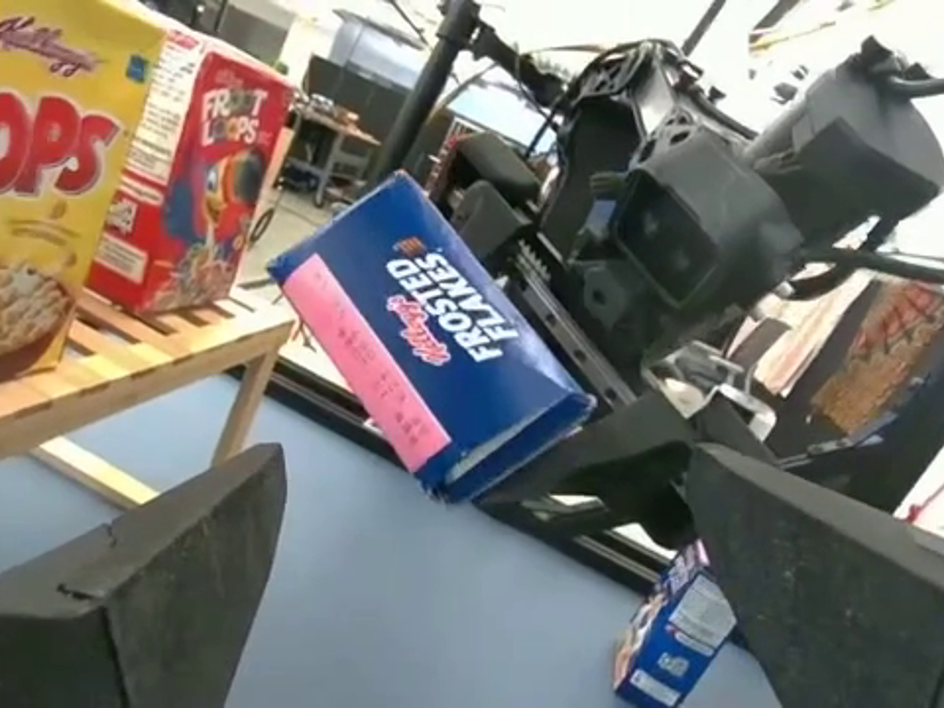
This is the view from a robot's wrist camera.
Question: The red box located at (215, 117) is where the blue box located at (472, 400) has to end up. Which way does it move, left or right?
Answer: Left

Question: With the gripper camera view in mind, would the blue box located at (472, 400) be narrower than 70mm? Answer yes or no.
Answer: Yes

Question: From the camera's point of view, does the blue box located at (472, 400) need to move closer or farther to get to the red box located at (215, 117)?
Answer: Farther

